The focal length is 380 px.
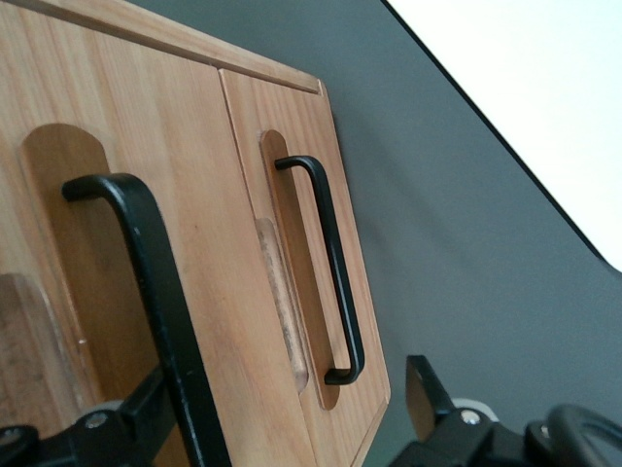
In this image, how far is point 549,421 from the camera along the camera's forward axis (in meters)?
0.091

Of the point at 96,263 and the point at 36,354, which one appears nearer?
the point at 36,354

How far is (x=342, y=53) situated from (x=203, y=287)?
10.74 inches

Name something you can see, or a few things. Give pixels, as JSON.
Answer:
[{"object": "thin black wire handle", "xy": [155, 303]}]

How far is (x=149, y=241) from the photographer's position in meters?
0.124

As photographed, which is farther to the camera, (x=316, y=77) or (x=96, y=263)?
(x=316, y=77)

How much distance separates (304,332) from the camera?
0.885 ft

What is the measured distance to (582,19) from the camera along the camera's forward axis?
270 mm

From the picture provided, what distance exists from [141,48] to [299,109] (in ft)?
0.510

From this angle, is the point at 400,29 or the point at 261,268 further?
the point at 400,29

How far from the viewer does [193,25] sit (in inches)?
16.70

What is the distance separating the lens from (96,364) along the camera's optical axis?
0.134m

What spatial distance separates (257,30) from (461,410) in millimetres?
404

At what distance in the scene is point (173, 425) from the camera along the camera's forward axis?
0.419ft

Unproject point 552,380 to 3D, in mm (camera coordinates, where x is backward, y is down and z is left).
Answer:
(-333, 132, -213)

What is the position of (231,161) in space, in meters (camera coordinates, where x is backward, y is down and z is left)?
(-0.228, -0.044, 0.051)

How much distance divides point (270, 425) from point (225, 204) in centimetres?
13.3

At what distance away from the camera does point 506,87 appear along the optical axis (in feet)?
0.982
